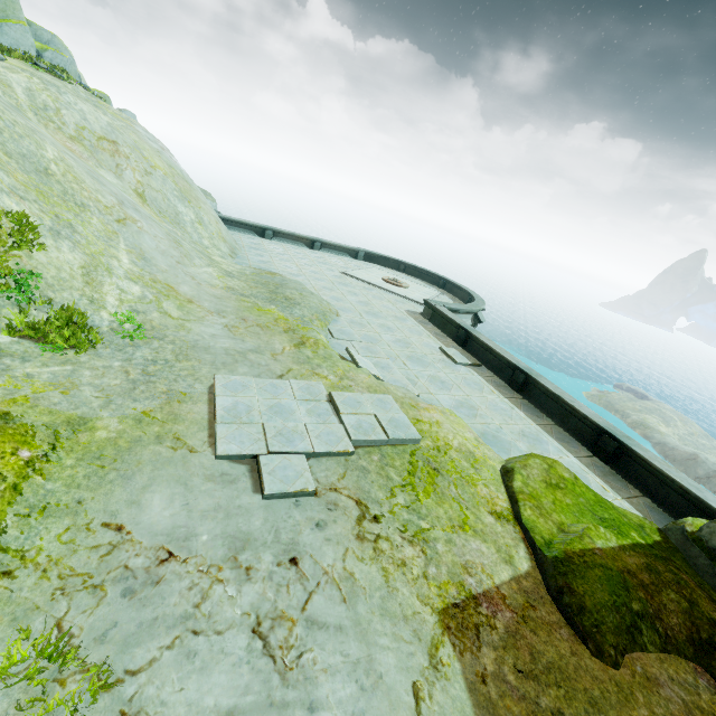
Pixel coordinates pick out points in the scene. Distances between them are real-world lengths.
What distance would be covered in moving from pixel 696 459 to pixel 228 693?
48.0 metres

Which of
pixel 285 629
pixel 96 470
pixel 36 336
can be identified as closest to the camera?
pixel 285 629

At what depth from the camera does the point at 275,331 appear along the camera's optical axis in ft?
34.9

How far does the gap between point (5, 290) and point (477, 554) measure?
961 centimetres

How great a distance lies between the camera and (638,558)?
19.4 ft

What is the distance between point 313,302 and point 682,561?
1249cm

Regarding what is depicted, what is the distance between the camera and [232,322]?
10305mm

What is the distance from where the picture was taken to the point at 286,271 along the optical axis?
64.1 ft

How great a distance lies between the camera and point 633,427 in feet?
138

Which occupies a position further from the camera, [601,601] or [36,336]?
[36,336]

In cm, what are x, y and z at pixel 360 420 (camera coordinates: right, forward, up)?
(6, 743, -129)

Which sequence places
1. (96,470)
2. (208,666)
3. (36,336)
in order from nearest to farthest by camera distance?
(208,666)
(96,470)
(36,336)

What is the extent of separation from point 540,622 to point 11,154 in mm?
14041

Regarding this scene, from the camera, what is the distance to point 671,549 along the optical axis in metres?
6.72

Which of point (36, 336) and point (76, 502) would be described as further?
point (36, 336)

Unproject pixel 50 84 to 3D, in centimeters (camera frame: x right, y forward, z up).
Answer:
(-1181, 1377, 1052)

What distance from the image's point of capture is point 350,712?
3.39m

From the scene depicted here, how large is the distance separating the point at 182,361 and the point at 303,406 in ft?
9.29

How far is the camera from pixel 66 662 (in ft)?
10.1

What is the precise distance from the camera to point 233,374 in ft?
26.0

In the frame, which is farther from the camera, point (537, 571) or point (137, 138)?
point (137, 138)

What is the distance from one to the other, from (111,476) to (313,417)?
11.2 feet

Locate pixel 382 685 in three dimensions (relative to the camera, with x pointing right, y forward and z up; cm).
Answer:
(25, 365, -333)
